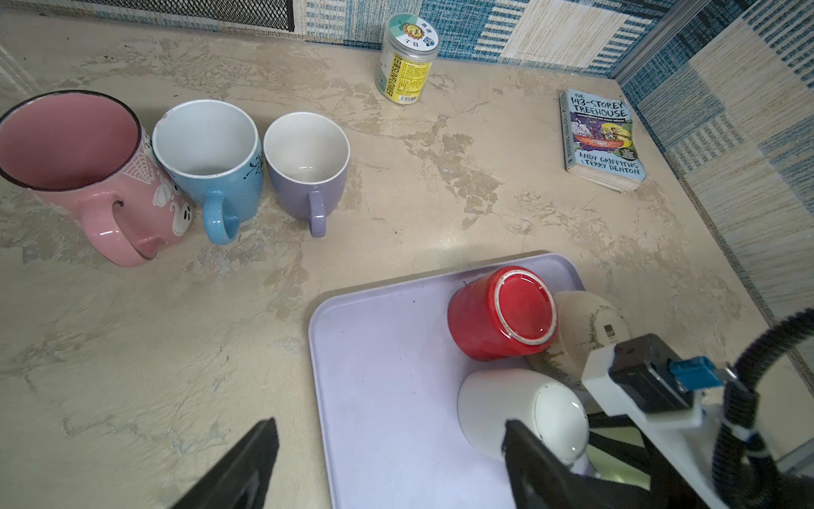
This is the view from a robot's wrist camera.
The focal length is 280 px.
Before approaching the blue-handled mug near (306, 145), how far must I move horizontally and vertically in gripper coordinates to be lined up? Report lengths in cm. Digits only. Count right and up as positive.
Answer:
[-9.7, 3.4]
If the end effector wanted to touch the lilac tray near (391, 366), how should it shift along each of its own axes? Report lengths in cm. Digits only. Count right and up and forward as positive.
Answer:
[0.3, -16.2, 16.1]
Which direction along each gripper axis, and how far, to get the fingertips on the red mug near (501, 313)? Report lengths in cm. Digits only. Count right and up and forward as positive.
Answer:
[10.9, -8.9, 15.4]
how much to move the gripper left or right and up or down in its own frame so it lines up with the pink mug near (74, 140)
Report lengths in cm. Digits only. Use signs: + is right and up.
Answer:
[-26.2, 5.5]
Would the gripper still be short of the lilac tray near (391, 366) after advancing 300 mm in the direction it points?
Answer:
no
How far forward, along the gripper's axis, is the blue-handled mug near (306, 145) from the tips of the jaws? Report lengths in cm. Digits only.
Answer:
30.0
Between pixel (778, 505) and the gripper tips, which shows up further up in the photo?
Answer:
the gripper tips
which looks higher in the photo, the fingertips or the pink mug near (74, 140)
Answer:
the pink mug near (74, 140)
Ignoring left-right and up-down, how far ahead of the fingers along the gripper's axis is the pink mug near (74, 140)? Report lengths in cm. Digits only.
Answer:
19.2
